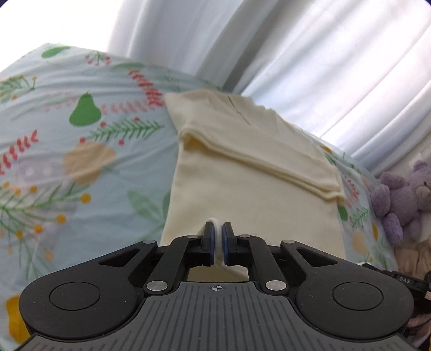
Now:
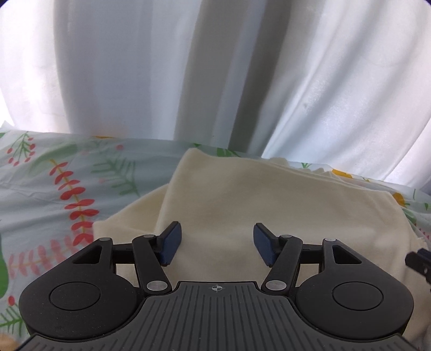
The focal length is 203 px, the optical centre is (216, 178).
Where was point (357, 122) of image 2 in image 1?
[299, 92]
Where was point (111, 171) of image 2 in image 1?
[166, 79]
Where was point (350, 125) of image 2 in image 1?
[295, 92]
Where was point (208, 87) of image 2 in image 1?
[222, 53]
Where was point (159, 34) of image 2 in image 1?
[207, 22]
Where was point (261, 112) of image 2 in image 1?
[245, 72]
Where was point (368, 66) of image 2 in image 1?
[311, 62]
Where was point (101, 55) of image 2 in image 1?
[173, 21]
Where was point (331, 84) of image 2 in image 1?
[285, 67]
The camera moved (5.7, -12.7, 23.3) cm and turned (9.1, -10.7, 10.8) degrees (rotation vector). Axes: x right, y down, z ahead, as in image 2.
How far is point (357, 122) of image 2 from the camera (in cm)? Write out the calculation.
Same point in image 1: (299, 92)
Lens distortion: too large to triangulate
Estimated depth ≈ 27.1 cm
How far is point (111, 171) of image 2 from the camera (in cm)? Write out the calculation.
Same point in image 1: (166, 79)
Lens distortion: too large to triangulate
Estimated depth ≈ 21.3 cm
